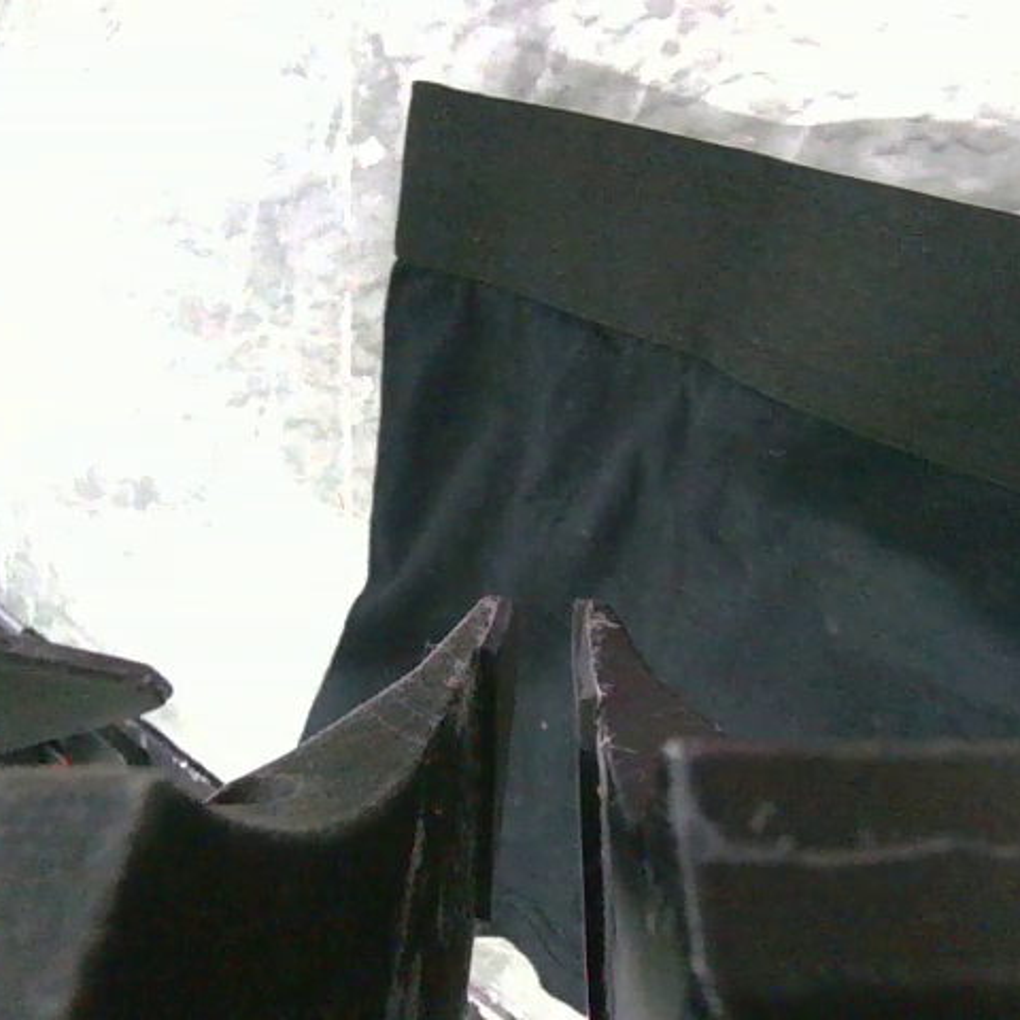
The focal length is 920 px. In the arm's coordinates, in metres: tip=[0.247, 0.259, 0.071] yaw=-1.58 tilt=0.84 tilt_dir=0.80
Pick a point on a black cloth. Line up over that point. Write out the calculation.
Black cloth: at (800, 402)
Going straight down, the gripper lands at: (713, 534)
Error right in the picture ≈ 0.018 m
Error up in the picture ≈ 0.029 m
Picture right, in the arm's axes = (cos(yaw), sin(yaw)) = (cos(-1.58), sin(-1.58)) = (-0.009, -1.000)
Picture up, in the arm's axes = (-sin(yaw), cos(yaw)) = (1.000, -0.009)
Move = error right * picture right + error up * picture up = 0.018 * (-0.009, -1.000) + 0.029 * (1.000, -0.009) = (0.029, -0.018) m
New position = tip + move = (0.247, 0.259) + (0.029, -0.018) = (0.276, 0.241) m
Distance to move = sqrt(0.029^2 + (-0.018)^2) = 0.034 m
Lined up before moving (within 0.02 m)? 0.034 >= 0.02, so no
